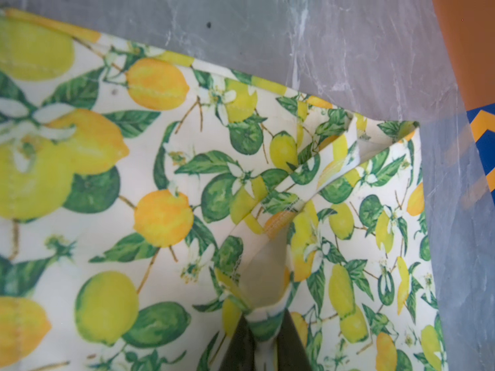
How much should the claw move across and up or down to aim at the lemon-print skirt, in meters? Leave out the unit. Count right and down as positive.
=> [-0.052, -0.057]
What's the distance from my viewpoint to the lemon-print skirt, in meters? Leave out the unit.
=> 0.093
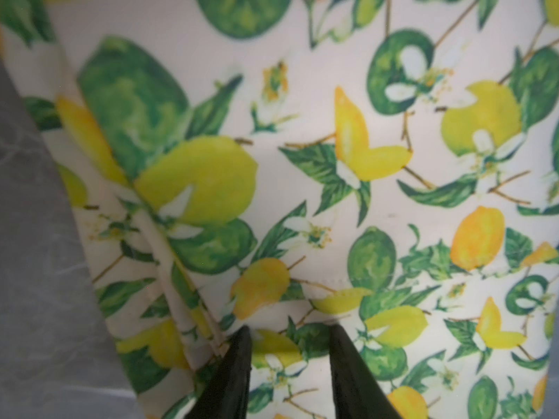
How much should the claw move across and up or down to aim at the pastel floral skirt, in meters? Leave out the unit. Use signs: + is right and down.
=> [0.007, -0.067]
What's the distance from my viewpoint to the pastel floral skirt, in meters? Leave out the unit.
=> 0.069
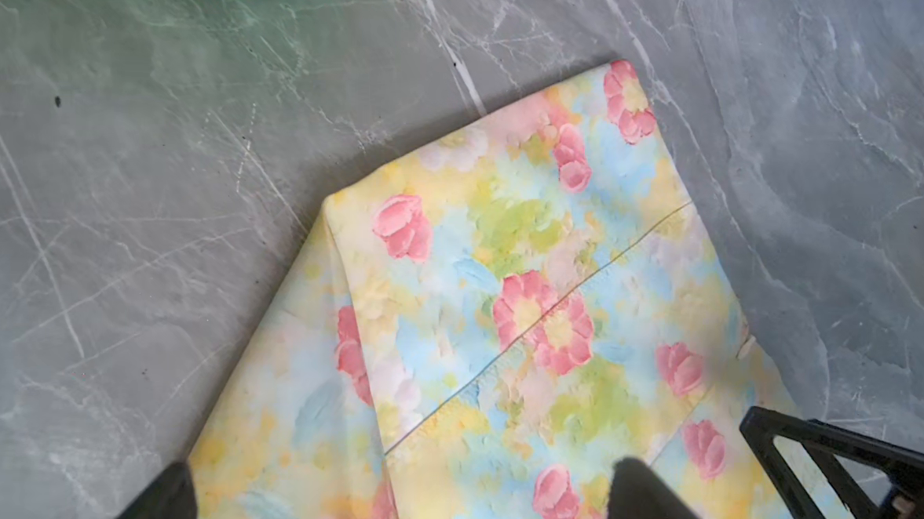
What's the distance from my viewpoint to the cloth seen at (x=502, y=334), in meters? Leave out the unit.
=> 0.283
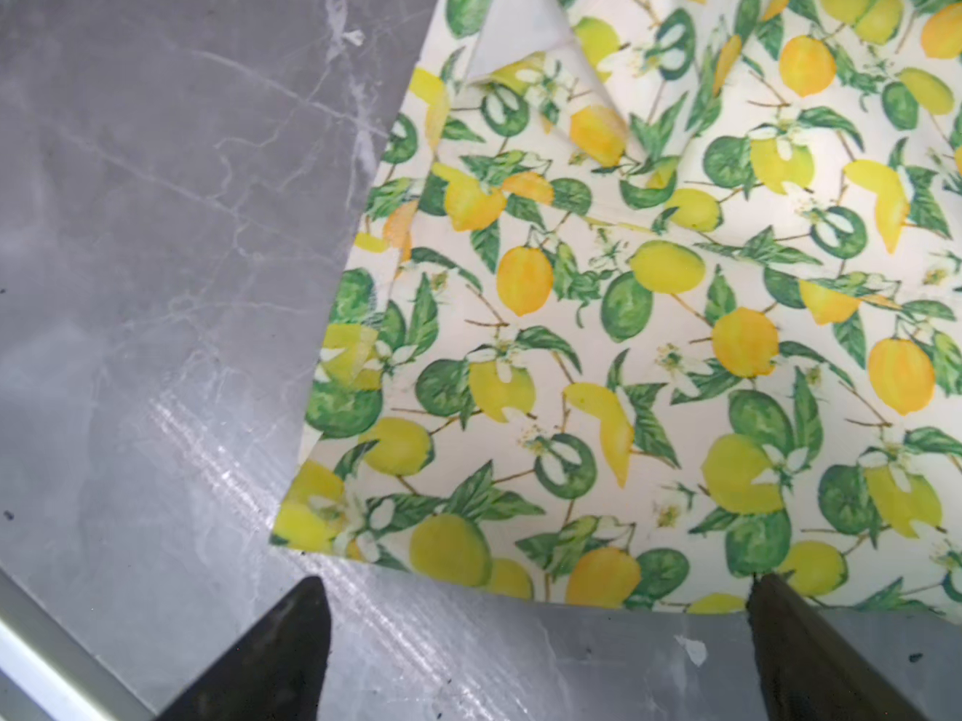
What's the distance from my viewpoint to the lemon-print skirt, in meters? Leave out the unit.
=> 0.173
